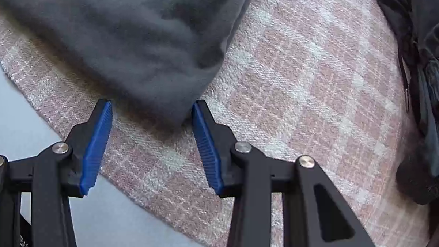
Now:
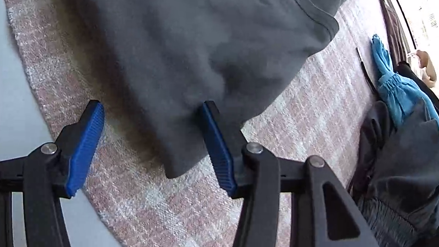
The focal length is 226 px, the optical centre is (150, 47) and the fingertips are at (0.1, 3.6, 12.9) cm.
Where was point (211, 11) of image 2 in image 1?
out of view
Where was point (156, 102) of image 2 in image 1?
[122, 67]
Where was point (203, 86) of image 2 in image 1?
[159, 34]
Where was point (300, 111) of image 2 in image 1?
[293, 14]
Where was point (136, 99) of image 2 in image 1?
[105, 74]
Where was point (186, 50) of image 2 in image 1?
[129, 15]
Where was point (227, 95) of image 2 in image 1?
[192, 32]
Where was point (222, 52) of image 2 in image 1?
[165, 0]
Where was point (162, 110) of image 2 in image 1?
[128, 71]
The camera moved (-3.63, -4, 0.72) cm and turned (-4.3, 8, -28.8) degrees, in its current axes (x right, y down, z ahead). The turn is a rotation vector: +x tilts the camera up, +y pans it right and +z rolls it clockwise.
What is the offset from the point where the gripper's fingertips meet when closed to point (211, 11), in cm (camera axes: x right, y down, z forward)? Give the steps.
In image 1: out of view, so can't triangulate
Depth ≈ 13.7 cm
Right of the camera = (x - centre x) × depth / focal length = (211 - 150) × 13.7 / 226 = 3.7 cm
Down from the camera = (y - centre y) × depth / focal length = (11 - 47) × 13.7 / 226 = -2.2 cm
From the fingertips = (right, down, depth) - fingertips = (3.7, -2.2, 13.7) - (0.1, 3.6, 12.9) = (3.6, -5.8, 0.8) cm
Would closing now pinch that exact spot? no
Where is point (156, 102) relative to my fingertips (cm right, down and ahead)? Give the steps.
In image 1: (122, 67)
Lens distortion: small
Without the rotation = (122, 67) rotated by (4.3, -8, 28.8) degrees = (88, 27)
Shift in y = 27 - 102 = -75 px
Pixels from centre = 27 - 47 = -20 px
Depth = (focal length × move down - pixels from centre × move ahead) / shift = (226 × (-4) - (-20) × 0.72) / (-75) = (-904 - (-14.4)) / (-75) = -889.6 / (-75) = 11.9 cm
Right of the camera = (x - centre x) × depth / focal length = (156 - 150) × 11.9 / 226 = 0.3 cm
Down from the camera = (y - centre y) × depth / focal length = (102 - 47) × 11.9 / 226 = 2.9 cm
From the fingertips = (right, down, depth) - fingertips = (0.3, 2.9, 11.9) - (0.1, 3.6, 12.9) = (0.2, -0.7, -1.0) cm
Would closing now pinch that exact spot? yes
